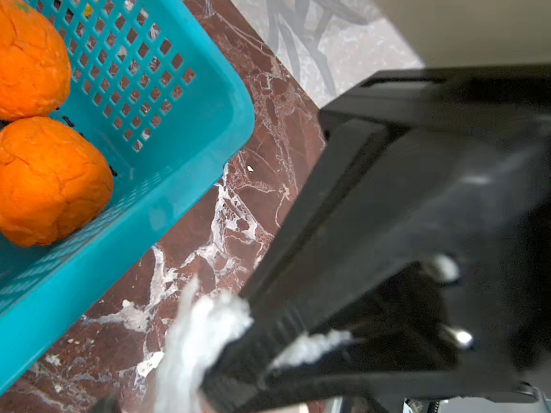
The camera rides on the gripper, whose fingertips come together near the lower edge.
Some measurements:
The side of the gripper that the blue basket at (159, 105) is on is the left.
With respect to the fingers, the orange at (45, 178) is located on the left.
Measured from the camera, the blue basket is 0.218 meters away.
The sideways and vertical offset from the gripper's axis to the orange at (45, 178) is 0.093 meters left and 0.038 meters up.
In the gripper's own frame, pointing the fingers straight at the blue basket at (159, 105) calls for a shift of 0.052 meters left and 0.059 meters up.
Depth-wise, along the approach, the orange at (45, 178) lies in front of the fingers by 0.087 meters.
